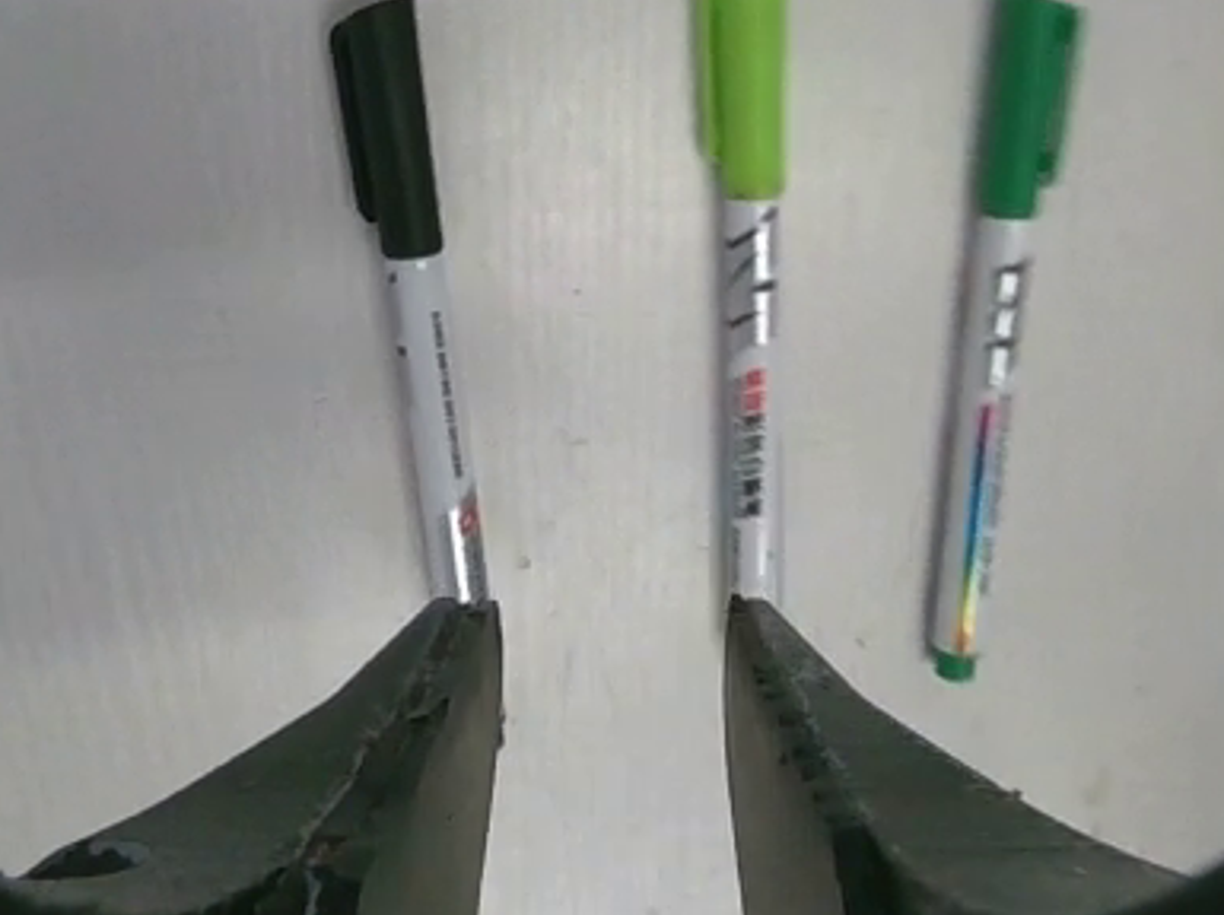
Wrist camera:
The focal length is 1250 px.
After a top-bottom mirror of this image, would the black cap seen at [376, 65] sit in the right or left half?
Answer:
Left.
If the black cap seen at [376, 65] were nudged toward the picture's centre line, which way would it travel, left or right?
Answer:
Right.
